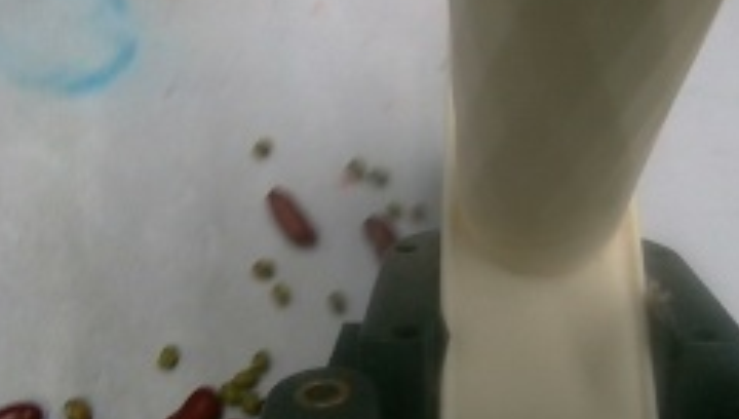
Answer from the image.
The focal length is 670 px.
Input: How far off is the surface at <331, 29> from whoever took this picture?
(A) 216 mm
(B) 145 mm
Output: A
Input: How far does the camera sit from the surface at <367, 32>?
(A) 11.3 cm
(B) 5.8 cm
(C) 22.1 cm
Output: C
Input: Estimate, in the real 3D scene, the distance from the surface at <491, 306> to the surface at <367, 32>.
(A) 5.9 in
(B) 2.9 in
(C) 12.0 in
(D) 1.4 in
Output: A
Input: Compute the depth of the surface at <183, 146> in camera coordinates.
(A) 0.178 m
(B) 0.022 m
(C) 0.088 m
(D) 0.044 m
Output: A
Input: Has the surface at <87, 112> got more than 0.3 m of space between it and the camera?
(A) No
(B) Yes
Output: A
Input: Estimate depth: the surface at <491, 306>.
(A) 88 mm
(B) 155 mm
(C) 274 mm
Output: A
